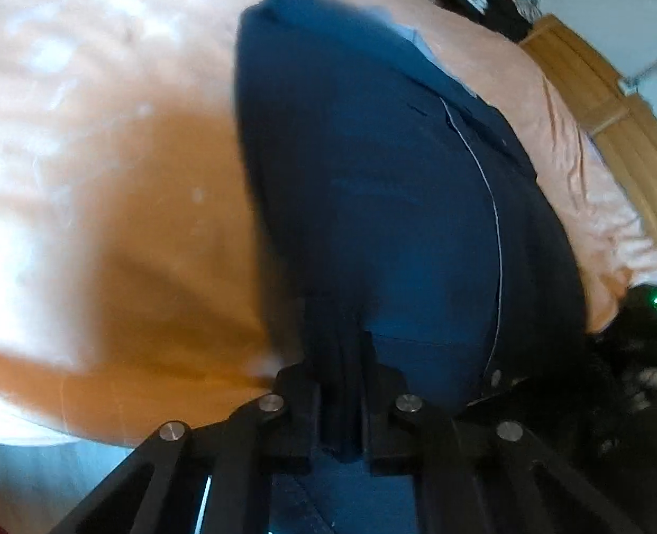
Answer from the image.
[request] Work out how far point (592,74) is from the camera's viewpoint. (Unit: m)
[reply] Approximately 0.934 m.
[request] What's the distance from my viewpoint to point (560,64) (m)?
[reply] That's 1.052 m.
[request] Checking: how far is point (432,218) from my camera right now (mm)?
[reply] Close to 209 mm.
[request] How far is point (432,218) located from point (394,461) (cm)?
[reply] ~17.1 cm
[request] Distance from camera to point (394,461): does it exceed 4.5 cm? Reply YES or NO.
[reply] YES
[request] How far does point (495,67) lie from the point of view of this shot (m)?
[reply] 0.823 m from the camera.
